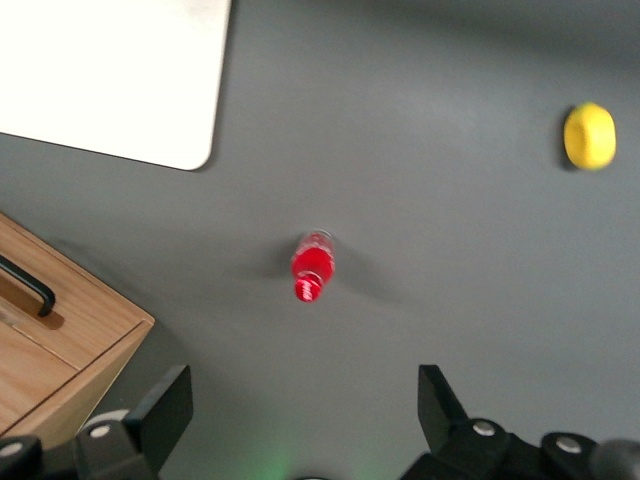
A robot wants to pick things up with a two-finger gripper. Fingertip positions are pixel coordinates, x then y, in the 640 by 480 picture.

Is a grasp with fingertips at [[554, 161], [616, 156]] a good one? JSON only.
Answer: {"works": true}

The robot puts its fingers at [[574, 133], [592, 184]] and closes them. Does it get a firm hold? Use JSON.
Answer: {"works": false, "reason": "finger_hits_object"}

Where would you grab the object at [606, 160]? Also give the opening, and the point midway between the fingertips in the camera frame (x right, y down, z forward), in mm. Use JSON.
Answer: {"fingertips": [[580, 170], [590, 102]], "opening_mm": 90, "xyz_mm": [358, -142, 524]}

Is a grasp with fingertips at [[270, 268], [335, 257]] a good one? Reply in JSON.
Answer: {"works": false, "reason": "slips"}

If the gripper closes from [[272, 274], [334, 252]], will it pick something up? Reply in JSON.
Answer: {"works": false, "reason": "slips"}

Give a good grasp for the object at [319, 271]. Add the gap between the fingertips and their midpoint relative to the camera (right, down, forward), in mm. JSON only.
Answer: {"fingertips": [[276, 282], [342, 272]], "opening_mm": 74, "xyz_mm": [-17, 42, 430]}

